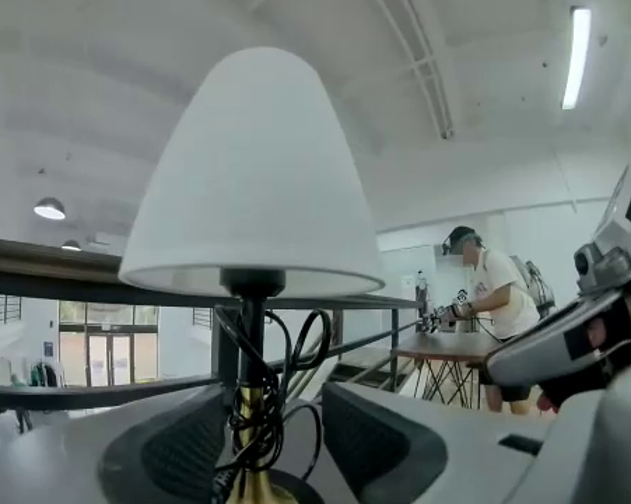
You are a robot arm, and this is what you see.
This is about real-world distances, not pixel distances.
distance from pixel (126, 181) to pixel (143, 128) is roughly one hundred fifty-four centimetres
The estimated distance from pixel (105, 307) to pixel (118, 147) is five hundred forty-four centimetres.
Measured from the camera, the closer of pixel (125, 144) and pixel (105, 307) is pixel (125, 144).
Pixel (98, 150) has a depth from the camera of two hundred forty-five centimetres.
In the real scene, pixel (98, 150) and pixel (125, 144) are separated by fifty-five centimetres, point to point.
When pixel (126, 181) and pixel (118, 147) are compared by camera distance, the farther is pixel (126, 181).
